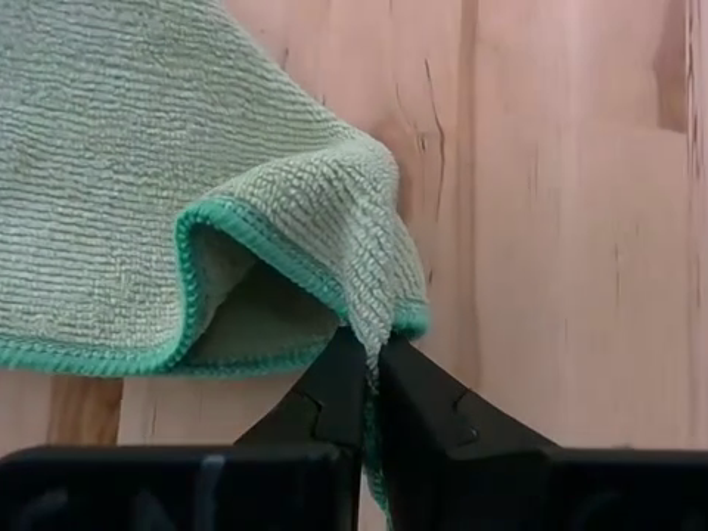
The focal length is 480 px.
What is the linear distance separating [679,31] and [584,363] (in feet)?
0.39

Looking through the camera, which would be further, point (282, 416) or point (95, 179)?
point (95, 179)

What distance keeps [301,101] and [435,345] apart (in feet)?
0.24

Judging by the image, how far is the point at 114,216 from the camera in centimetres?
11.1

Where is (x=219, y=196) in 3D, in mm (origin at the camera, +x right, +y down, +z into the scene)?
(-29, -15, 102)

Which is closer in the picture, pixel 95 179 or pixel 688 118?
pixel 95 179

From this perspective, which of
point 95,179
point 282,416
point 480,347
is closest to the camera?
point 282,416

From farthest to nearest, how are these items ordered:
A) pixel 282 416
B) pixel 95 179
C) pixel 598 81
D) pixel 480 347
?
pixel 598 81 > pixel 480 347 > pixel 95 179 > pixel 282 416

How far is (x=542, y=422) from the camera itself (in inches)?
5.46

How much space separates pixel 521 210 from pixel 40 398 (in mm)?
135

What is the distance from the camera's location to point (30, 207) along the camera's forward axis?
4.18 inches

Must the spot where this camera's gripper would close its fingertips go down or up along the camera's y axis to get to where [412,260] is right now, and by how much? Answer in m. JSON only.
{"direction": "up", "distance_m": 0.021}

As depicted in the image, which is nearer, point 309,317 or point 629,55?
point 309,317

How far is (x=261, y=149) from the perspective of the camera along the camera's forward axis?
0.390 feet

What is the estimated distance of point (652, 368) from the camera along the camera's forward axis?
15.1cm

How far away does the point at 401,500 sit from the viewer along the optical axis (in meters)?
0.08

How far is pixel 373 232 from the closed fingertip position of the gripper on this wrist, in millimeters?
28

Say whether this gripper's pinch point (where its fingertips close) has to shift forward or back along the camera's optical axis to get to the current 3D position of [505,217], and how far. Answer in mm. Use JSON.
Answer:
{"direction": "forward", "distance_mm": 32}

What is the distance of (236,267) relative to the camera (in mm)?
114

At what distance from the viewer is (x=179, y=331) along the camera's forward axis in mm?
108

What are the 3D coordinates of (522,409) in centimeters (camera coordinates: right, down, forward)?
(4.8, 4.1, 13.7)

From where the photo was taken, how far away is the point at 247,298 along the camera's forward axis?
0.386ft

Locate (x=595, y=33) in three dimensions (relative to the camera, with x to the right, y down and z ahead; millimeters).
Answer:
(78, -75, 157)

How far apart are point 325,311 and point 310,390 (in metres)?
0.05

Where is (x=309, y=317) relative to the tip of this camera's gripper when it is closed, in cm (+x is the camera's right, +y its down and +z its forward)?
(-1.6, -0.7, 1.1)

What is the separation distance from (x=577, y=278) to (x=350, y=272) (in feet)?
0.26

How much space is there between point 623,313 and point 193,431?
129 mm
